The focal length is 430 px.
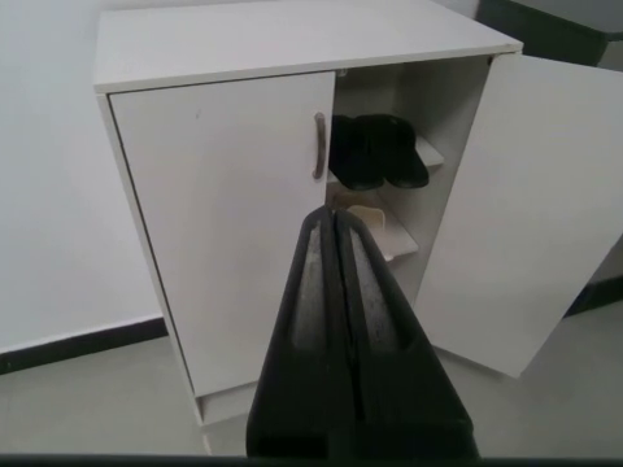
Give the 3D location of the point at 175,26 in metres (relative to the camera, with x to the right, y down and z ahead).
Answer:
(-0.173, -0.263, 0.538)

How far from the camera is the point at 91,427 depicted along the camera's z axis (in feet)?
3.00

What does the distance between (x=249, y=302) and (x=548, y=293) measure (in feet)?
1.65

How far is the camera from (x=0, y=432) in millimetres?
892

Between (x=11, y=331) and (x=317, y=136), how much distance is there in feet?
2.80

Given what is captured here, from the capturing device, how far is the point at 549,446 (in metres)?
0.96

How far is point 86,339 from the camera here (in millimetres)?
993

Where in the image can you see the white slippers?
[366, 218]

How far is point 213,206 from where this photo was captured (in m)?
0.54

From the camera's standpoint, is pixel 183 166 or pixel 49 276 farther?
pixel 49 276

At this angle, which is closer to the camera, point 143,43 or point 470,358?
point 143,43

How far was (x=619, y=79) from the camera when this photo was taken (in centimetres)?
51.3

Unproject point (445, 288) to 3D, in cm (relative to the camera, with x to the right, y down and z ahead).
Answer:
(25.6, 10.6, 82.3)

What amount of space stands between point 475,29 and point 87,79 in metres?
0.57

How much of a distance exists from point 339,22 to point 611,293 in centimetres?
115.3

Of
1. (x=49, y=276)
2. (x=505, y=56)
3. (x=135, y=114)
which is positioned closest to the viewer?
(x=135, y=114)

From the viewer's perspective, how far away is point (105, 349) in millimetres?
1034

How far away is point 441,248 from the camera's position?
771 mm
